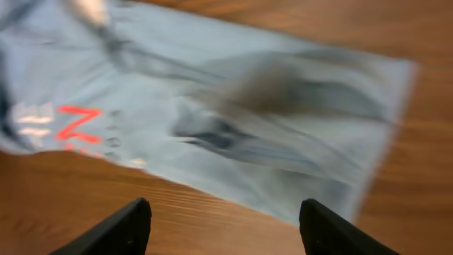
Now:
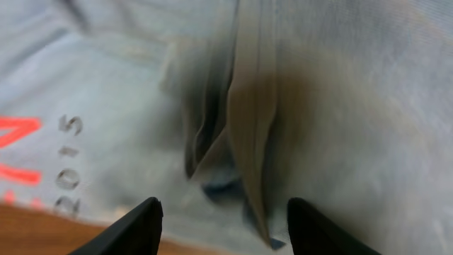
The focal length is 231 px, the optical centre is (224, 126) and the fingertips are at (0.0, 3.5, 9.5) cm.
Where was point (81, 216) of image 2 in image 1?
[119, 163]
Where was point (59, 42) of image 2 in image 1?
[107, 74]
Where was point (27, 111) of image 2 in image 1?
[95, 103]
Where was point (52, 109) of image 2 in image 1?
[106, 102]
